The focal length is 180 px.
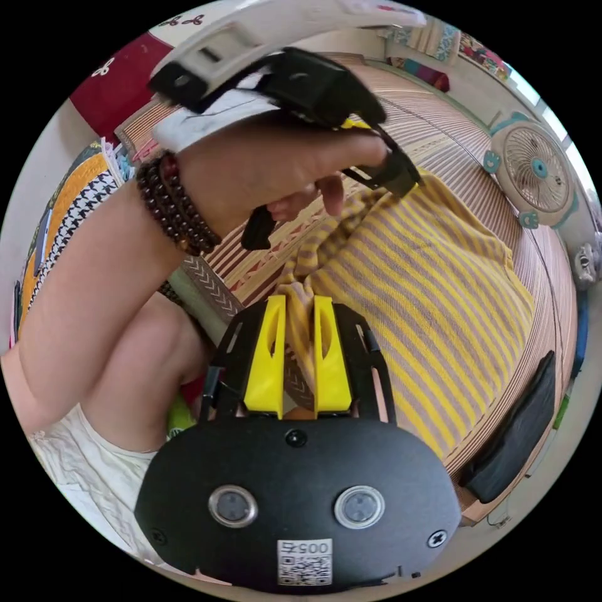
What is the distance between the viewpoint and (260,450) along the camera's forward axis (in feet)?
0.13

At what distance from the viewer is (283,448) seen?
0.138 ft

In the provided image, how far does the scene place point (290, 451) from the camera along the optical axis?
4.1 centimetres
